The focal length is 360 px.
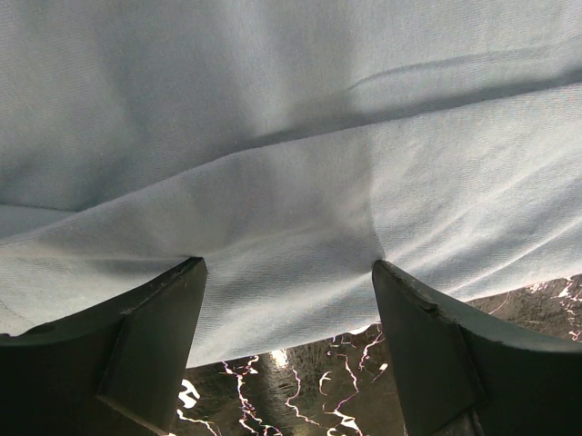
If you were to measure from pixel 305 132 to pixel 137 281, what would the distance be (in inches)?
3.66

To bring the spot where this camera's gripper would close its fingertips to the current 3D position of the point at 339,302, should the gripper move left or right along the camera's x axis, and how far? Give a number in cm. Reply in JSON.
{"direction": "right", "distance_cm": 2.5}

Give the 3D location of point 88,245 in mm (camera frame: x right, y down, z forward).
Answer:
(-76, 9, 132)

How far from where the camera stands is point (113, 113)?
0.374 feet

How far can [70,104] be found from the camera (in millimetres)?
110

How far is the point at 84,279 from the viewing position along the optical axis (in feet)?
0.47

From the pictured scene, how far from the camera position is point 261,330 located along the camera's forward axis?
176 mm

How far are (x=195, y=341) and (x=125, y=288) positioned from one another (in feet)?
0.14

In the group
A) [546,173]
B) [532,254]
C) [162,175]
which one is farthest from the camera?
[532,254]

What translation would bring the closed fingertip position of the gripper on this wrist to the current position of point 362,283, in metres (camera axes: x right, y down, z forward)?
(0.035, 0.011, 0.020)

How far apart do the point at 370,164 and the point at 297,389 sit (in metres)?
0.16

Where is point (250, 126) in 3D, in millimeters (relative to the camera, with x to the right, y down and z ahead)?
(-14, -33, 123)

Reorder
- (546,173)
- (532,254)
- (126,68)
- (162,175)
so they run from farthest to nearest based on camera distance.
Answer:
(532,254) → (546,173) → (162,175) → (126,68)

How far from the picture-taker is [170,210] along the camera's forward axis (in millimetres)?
131

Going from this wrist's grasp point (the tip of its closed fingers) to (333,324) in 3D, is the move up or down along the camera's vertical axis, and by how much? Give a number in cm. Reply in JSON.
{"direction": "down", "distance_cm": 3.3}

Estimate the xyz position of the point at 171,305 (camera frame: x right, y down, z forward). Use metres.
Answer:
(-0.037, 0.026, 0.108)

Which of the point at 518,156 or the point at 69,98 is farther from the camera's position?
the point at 518,156

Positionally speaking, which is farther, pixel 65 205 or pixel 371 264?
pixel 371 264

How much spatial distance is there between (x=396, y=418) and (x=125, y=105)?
0.926ft

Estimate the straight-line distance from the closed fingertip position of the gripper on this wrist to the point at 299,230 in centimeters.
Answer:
1.7

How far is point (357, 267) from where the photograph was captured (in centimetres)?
16.0

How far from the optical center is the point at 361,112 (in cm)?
12.5

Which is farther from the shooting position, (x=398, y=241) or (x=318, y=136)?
(x=398, y=241)

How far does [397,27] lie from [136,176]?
0.10 meters

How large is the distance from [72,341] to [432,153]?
0.413 feet

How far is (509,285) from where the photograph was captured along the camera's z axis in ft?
0.60

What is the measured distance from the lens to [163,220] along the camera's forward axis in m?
0.13
